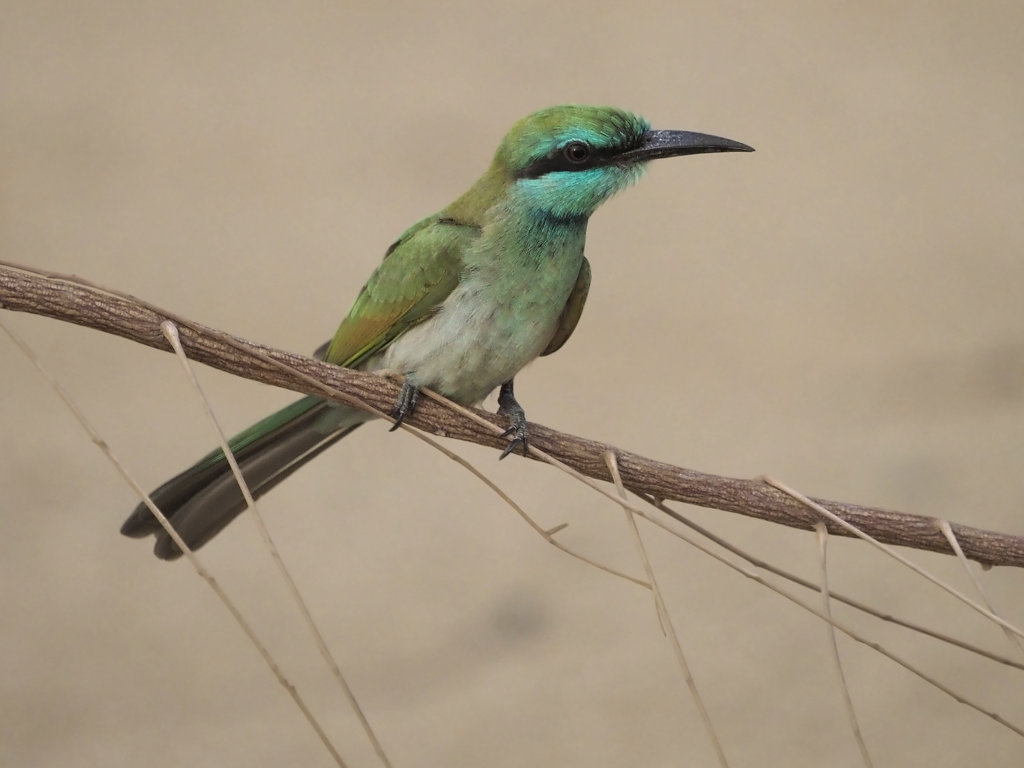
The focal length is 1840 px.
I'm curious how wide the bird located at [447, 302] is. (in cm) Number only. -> 5.5
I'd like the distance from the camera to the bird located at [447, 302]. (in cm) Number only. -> 41.4
